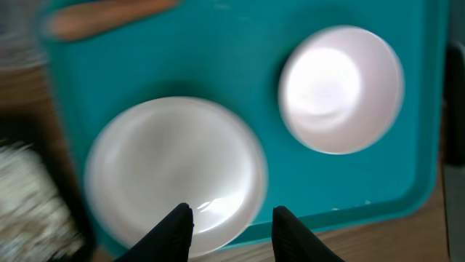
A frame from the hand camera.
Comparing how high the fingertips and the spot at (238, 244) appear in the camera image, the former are higher.
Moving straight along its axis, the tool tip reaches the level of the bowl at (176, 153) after 15.6 cm.
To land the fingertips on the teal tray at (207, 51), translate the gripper 2.7 cm left, 3.9 cm up and 18.8 cm forward.
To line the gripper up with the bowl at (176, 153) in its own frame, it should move 6.2 cm left and 6.6 cm down.
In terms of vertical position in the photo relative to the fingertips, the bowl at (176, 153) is further up.
